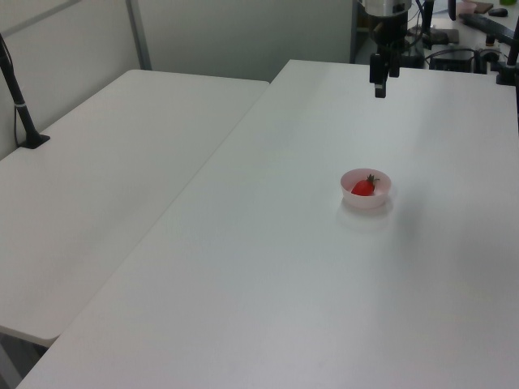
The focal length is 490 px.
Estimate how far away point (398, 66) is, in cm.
107.5
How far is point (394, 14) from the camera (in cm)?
94.2
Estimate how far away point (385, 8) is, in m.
0.92
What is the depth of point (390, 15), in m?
0.94
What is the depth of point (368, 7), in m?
0.94
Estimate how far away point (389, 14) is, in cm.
92.7
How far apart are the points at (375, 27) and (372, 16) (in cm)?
3.0
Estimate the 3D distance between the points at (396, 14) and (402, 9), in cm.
1.6
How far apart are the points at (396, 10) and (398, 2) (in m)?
0.01
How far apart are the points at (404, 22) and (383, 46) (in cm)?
5.7
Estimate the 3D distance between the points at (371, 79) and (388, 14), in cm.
12.7
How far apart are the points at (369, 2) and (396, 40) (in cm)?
9.1
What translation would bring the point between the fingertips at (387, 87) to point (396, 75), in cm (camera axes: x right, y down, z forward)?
2.5, -3.0, 2.1
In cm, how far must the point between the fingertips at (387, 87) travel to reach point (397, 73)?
4.6
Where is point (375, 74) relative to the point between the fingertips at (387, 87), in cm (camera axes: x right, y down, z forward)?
-3.9, -1.3, -6.1
